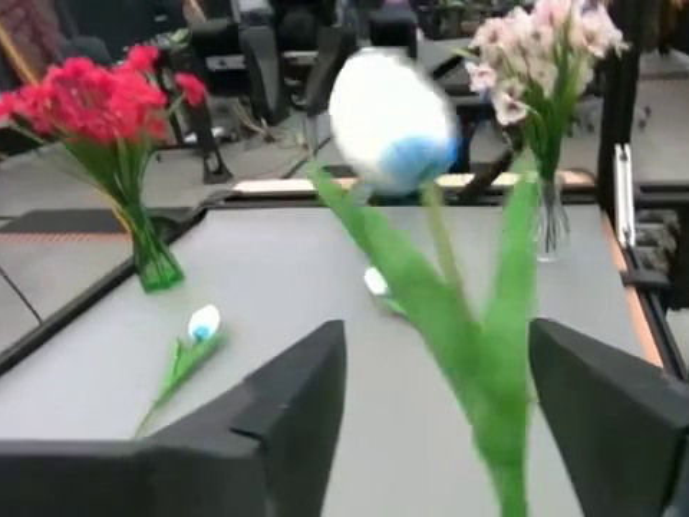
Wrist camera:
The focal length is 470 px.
| the spot at pixel x=369, y=425 depth estimate | 425 mm |
| depth of the spot at pixel x=461, y=213 | 764 mm |
| range offset the spot at pixel x=332, y=234 behind the spot at pixel x=76, y=115 | 187 mm |
| the spot at pixel x=592, y=43 observed depth | 416 mm |
| the spot at pixel x=200, y=180 camera depth | 3926 mm |
| camera depth of the spot at pixel x=204, y=48 | 396 mm |
| direct distance the spot at pixel x=76, y=115–the spot at pixel x=592, y=43 | 575 mm |
| true distance the spot at pixel x=332, y=234 to the spot at pixel x=369, y=425 | 399 mm |
